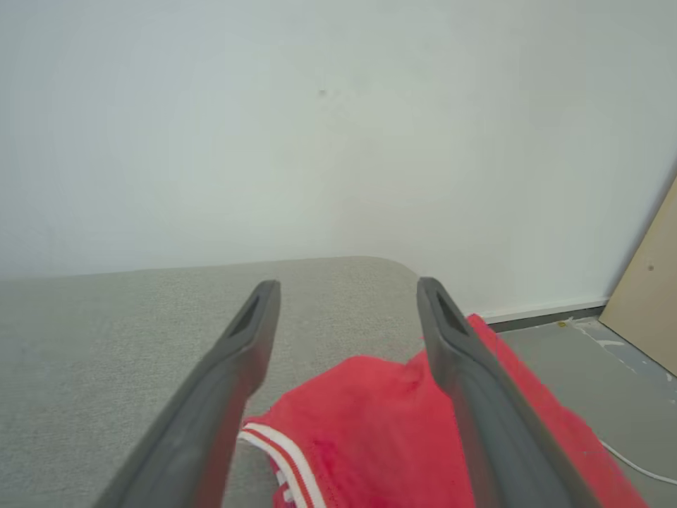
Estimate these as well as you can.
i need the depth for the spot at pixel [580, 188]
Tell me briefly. Approximately 0.729 meters.
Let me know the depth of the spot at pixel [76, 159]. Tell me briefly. 0.496 meters from the camera.
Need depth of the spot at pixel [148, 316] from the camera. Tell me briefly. Looks like 0.318 meters.
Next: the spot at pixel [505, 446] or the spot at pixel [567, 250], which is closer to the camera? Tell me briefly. The spot at pixel [505, 446] is closer.
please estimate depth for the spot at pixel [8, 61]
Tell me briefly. It's roughly 0.437 meters from the lens.
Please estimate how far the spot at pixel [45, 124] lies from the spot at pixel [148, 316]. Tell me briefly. My estimate is 0.340 meters.
